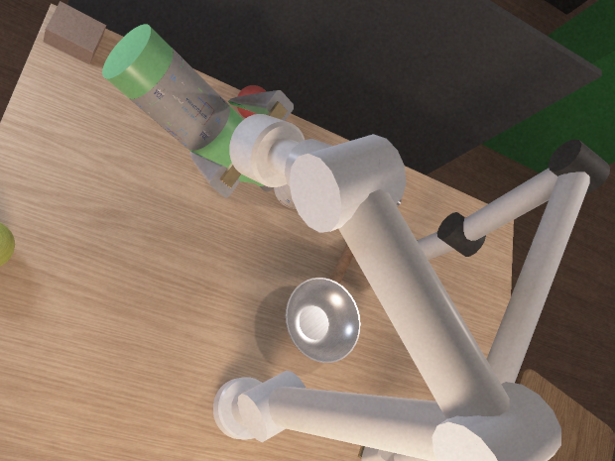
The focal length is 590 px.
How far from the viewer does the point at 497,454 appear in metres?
0.529

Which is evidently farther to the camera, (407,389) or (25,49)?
(25,49)

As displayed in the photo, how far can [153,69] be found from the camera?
0.740 meters

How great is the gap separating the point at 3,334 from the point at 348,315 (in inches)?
25.53

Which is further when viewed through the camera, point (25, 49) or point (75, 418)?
point (25, 49)

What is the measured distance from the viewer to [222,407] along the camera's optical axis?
1031 millimetres

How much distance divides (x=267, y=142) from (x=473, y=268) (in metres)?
0.920

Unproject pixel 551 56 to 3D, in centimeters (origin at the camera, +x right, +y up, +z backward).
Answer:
(59.1, 42.3, -148.8)

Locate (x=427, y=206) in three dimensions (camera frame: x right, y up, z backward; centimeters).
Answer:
(29.0, 5.7, -146.1)

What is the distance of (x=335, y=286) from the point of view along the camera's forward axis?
3.992ft

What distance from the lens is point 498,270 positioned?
1.517 meters

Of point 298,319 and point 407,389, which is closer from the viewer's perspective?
point 298,319

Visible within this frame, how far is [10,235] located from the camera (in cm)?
92.1

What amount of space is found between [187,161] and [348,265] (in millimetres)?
401

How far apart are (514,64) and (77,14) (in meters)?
1.042

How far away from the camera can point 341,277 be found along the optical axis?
4.099 ft

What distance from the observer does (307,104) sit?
1.813 meters
